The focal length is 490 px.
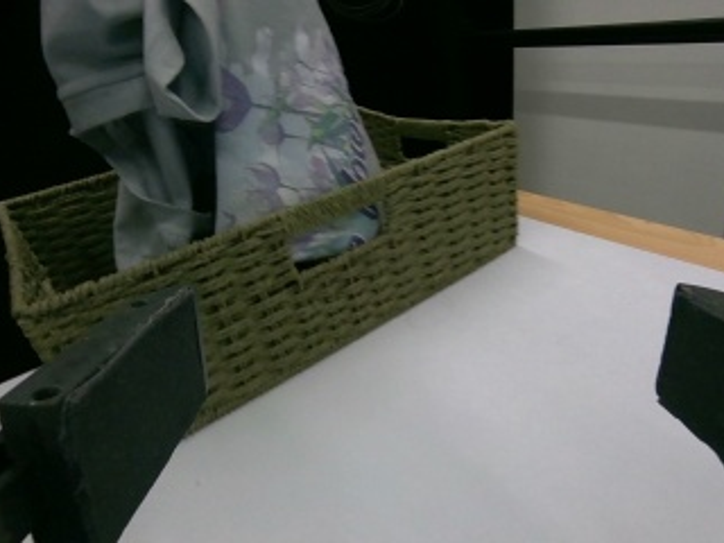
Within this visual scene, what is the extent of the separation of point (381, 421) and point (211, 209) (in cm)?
17.5

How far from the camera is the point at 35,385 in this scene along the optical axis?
2.49 inches

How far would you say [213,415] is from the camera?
1.078 feet

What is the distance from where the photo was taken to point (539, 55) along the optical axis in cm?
152.8

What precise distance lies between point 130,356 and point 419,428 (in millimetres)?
246

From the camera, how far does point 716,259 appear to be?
41.8 centimetres

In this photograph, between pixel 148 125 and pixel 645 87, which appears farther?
pixel 645 87

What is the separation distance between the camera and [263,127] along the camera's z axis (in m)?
0.316

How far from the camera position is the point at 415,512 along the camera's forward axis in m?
0.248

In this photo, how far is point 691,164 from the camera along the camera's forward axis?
51.95 inches

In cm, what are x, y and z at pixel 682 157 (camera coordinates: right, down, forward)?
(89.9, -32.1, 132.8)

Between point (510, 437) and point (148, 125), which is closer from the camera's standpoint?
point (510, 437)

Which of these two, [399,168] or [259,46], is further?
[399,168]

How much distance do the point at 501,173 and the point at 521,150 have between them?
1.413 m

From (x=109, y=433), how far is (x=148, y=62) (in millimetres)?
255

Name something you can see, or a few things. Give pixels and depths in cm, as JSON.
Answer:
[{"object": "basket", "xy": [281, 295], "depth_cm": 33.2}, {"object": "garment", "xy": [236, 114], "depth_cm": 30.7}]

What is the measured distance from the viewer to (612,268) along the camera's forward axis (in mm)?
406

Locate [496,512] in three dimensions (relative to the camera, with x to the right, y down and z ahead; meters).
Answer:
(0.067, 0.119, 0.239)
